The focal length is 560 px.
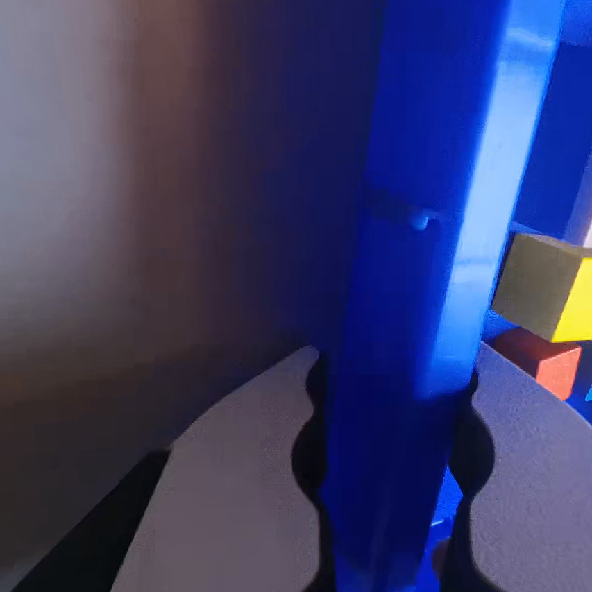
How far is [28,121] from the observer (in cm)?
10.6

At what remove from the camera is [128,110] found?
112 mm

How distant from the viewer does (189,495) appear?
85 mm

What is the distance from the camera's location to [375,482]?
0.351 feet

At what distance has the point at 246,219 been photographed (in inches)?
5.05

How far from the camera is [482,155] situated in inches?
3.20

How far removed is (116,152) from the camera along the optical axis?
11.3 cm

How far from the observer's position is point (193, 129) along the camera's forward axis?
0.117 metres
